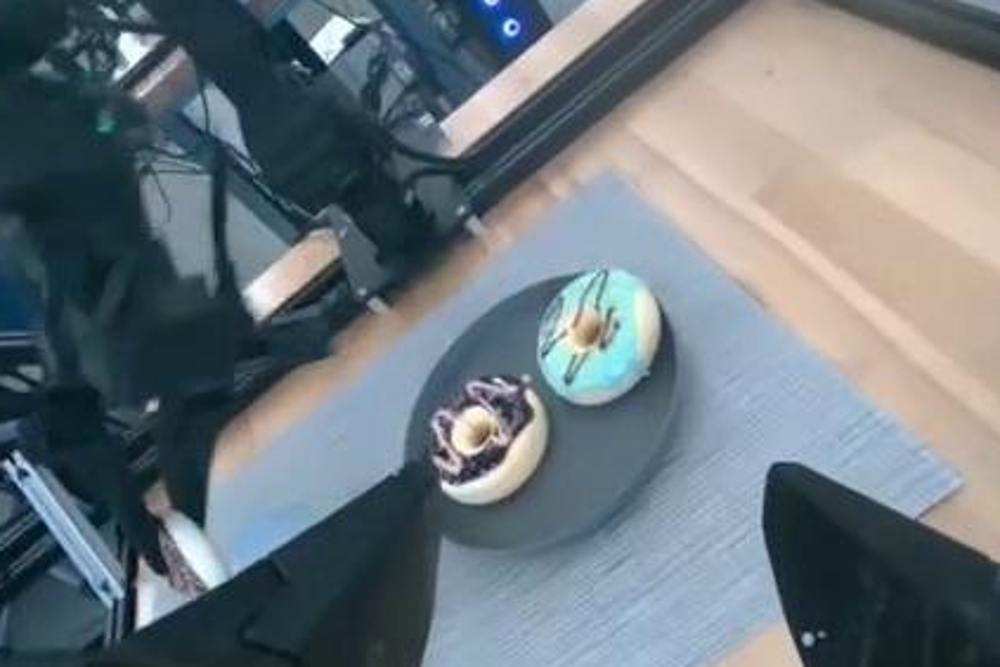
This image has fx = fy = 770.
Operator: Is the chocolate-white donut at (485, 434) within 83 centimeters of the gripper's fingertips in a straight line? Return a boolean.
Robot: True
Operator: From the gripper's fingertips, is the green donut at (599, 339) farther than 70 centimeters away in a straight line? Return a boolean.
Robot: False
